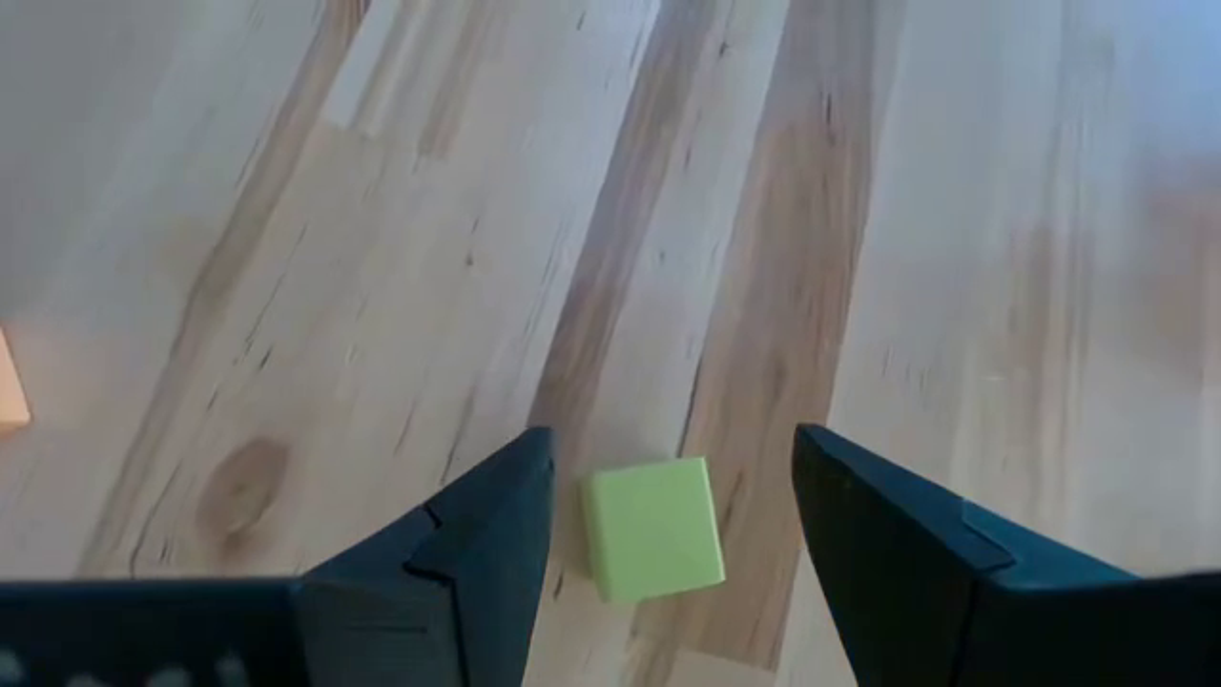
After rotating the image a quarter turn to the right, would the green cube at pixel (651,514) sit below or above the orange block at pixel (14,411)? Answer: below
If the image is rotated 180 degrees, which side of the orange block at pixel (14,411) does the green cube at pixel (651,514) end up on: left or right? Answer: left
